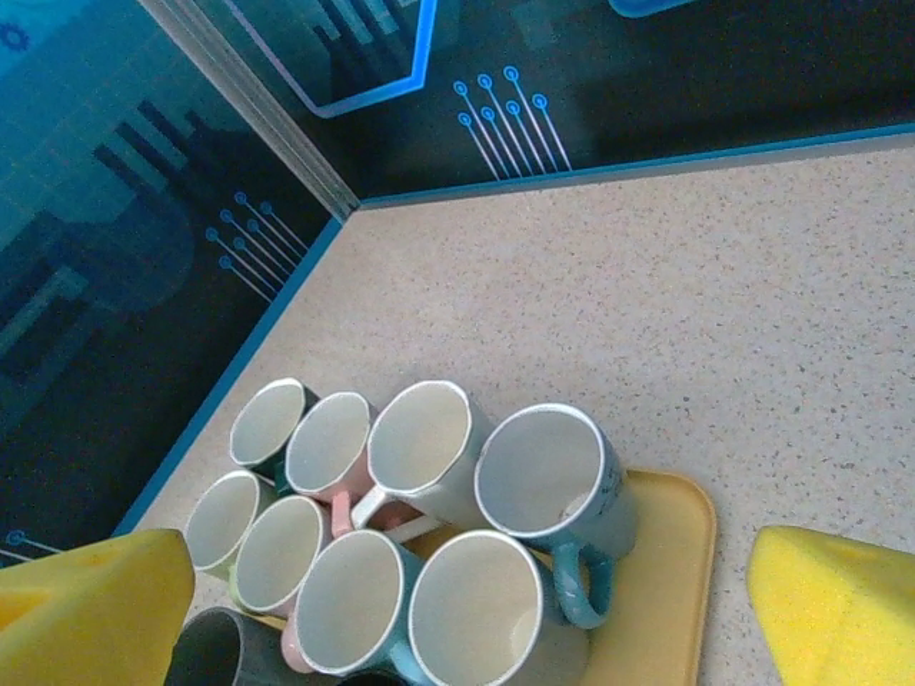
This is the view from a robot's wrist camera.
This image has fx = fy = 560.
**To get the yellow tray seen at <649, 642> out of the picture by the longest sideways route, do I slide it left or right?**
Left.

**Is the handle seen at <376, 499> in the direction the gripper goes when it moves right in the camera image?**
No.

